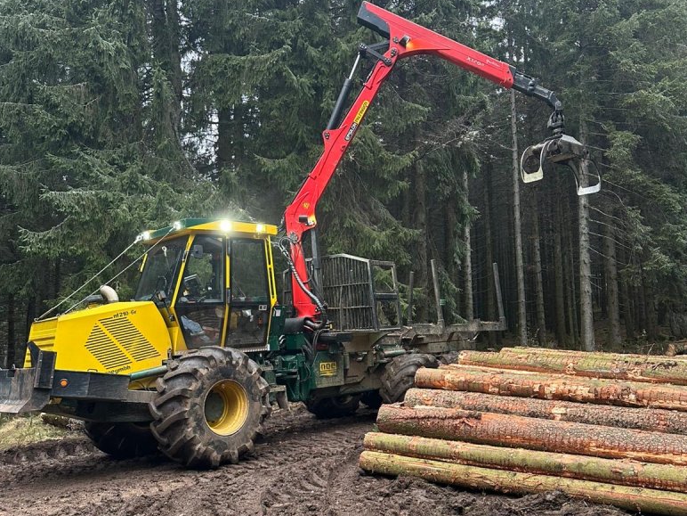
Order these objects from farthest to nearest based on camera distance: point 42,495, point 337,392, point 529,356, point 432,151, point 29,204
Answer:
1. point 432,151
2. point 29,204
3. point 337,392
4. point 529,356
5. point 42,495

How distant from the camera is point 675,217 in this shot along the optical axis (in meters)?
19.1

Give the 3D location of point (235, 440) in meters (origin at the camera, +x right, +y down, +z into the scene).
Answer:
(-1.28, 2.15, 7.10)

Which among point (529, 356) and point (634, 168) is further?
point (634, 168)

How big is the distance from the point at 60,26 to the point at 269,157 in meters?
5.70

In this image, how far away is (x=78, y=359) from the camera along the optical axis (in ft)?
22.1

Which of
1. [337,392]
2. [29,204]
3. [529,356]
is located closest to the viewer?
[529,356]

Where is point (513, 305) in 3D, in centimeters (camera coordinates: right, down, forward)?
(824, 228, 2918)

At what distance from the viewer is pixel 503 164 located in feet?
82.4

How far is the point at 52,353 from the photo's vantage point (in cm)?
640

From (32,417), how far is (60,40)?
822 centimetres

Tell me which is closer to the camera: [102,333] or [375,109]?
[102,333]

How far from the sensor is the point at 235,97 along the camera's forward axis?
1504cm

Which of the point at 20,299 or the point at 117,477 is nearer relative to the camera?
the point at 117,477

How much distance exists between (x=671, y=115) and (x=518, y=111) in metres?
4.96

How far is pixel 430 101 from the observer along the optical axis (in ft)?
55.4

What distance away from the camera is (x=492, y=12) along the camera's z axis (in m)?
20.7

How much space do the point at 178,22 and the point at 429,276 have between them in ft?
32.1

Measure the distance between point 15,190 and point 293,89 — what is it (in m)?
6.95

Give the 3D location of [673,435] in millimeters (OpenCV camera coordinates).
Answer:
(2882, 1548, 5274)

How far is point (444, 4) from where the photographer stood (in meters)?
16.0

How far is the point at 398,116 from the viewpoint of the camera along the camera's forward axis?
622 inches

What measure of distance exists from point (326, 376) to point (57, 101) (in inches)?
355
